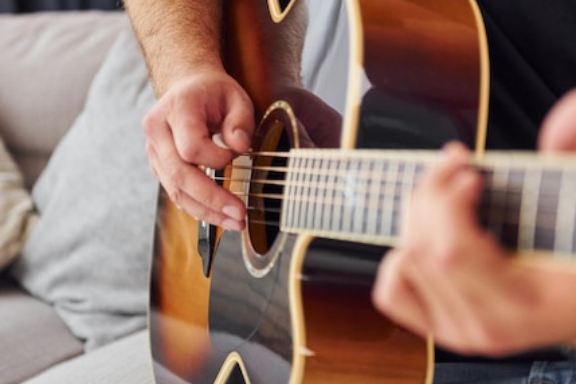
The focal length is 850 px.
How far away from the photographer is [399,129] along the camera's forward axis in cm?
68

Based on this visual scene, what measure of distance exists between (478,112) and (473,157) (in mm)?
170

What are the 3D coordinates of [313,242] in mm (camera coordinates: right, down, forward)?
(22, 44, 740)

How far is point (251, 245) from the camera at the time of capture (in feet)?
2.91

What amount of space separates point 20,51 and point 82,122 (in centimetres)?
35

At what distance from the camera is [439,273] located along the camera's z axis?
489 millimetres

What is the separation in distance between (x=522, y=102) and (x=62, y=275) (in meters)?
0.97

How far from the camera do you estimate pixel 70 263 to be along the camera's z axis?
1510 mm

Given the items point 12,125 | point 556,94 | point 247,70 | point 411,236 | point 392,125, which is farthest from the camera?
point 12,125

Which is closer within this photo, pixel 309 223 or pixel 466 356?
pixel 309 223

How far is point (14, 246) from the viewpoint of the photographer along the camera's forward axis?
1617 millimetres

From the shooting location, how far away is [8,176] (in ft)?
5.54

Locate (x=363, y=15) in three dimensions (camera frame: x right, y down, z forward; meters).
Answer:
(0.06, -0.15, 0.71)

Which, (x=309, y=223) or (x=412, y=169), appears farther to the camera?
(x=309, y=223)

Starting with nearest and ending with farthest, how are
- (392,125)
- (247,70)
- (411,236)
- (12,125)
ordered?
(411,236) → (392,125) → (247,70) → (12,125)

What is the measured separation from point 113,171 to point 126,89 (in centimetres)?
16

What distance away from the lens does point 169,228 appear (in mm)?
1146

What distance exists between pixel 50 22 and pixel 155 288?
0.96 m

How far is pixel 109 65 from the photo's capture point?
62.9 inches

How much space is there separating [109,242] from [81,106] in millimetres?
409

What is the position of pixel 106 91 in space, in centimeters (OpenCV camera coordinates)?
(-33, -18, 157)

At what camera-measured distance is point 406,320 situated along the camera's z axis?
54cm

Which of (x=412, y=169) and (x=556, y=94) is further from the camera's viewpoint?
(x=556, y=94)
